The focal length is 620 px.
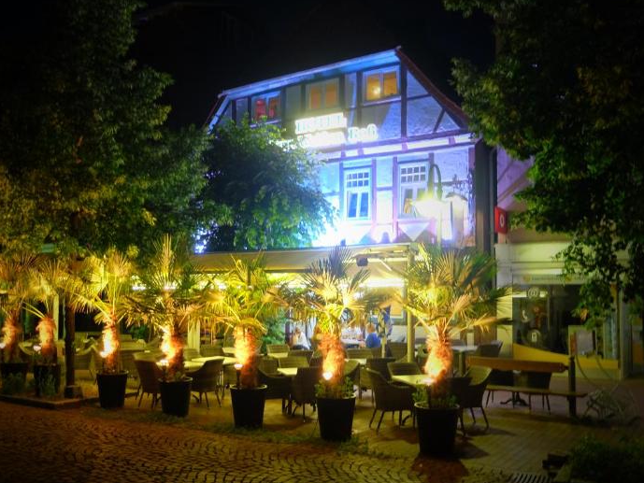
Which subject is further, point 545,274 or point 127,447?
point 545,274

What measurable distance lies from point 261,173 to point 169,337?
9.89 m

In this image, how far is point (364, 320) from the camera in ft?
30.0

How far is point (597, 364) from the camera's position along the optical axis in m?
15.3

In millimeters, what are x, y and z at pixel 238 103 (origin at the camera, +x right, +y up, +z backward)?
(-2997, 4970, -22413)

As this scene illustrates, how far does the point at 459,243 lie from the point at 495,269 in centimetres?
1043

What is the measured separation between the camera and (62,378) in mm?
14194

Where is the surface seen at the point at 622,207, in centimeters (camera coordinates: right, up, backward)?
(289, 32, -633)

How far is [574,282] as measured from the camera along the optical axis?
16.6 meters

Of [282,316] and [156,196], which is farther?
[156,196]

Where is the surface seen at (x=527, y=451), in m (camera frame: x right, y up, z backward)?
(2.54, -2.61, -7.91)

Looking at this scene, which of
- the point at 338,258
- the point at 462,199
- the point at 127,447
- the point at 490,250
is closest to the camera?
the point at 127,447

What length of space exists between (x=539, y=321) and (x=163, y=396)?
10.7 meters

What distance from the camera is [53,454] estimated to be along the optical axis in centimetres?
711

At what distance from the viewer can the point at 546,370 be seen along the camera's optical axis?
10.3 m

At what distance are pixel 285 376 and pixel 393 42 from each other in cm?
1241

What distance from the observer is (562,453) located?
23.5ft

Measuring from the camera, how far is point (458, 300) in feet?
25.6

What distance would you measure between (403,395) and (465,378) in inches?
38.0

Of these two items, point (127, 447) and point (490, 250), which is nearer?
point (127, 447)

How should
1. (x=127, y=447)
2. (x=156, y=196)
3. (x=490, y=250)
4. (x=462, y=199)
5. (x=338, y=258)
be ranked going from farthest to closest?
(x=490, y=250)
(x=156, y=196)
(x=462, y=199)
(x=338, y=258)
(x=127, y=447)

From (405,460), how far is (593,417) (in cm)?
435

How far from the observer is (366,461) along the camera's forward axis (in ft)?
23.6
